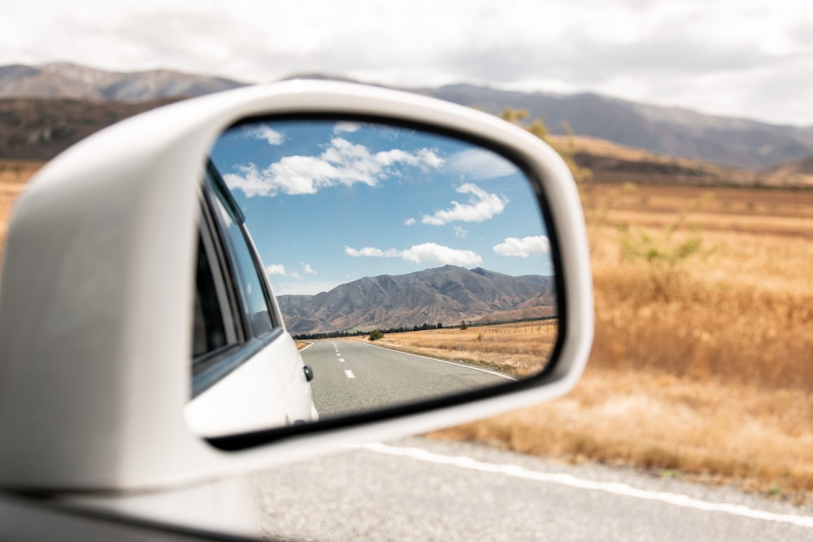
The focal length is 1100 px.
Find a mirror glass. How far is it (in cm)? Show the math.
Position in the image: (393, 260)
Opposite edges: (218, 140), (545, 362)
Apparent span = √((545 - 218)² + (362 - 140)²) = 395 px
True span ≈ 18.0 cm
Distance from the camera = focal length · true span / apparent span = 1100 · 18.0 / 395 = 50.1 cm
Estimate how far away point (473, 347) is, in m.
0.56
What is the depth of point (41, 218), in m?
0.38
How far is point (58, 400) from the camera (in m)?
0.37
